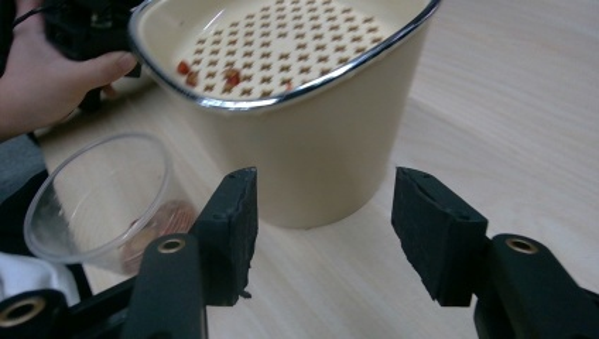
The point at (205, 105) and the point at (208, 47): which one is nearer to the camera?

the point at (205, 105)

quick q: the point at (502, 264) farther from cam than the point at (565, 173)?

no

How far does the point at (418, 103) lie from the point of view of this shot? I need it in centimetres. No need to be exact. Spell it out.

twenty-eight centimetres

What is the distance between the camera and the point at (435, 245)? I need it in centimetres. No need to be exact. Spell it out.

eight centimetres

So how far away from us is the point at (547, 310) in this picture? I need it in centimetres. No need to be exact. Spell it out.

five centimetres

